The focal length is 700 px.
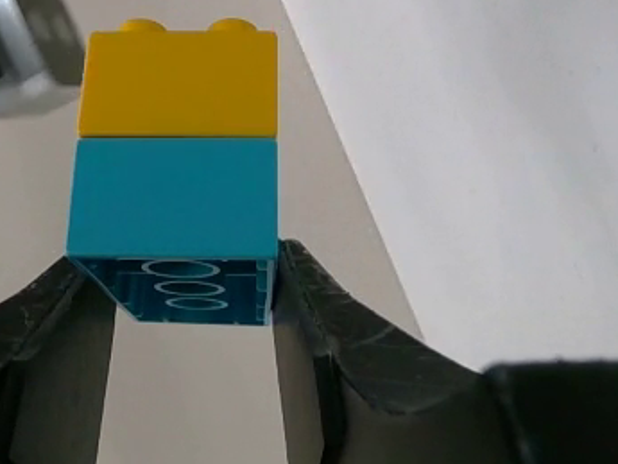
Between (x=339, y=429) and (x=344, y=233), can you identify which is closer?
(x=339, y=429)

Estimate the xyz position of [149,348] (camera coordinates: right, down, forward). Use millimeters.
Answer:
(-140, 102, 610)

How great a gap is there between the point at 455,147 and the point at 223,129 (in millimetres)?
404

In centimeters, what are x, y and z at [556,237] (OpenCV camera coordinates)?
(14.0, 0.2, 42.3)

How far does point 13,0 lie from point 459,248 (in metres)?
0.41

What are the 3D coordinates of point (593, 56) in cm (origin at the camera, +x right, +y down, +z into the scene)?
(13.2, -8.2, 34.0)

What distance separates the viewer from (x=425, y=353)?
0.09m

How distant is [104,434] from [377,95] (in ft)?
1.19

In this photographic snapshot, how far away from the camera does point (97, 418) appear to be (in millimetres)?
126

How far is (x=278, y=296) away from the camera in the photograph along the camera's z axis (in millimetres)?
131

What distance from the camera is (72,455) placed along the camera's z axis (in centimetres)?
10.5

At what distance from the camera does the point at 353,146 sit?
665 mm

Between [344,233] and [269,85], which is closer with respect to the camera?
[269,85]

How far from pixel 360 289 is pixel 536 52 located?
33.4cm

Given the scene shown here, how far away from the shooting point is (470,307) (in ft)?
1.83

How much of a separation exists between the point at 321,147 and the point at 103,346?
1.863 ft

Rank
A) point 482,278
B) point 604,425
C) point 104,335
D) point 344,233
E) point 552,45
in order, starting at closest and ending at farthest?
1. point 604,425
2. point 104,335
3. point 552,45
4. point 482,278
5. point 344,233

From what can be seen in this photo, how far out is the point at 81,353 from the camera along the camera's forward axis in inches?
4.36

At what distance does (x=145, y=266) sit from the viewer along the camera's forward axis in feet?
0.35

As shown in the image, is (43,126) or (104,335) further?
(43,126)

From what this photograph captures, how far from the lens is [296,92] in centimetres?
69.2

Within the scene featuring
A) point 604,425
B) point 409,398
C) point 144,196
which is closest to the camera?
point 604,425
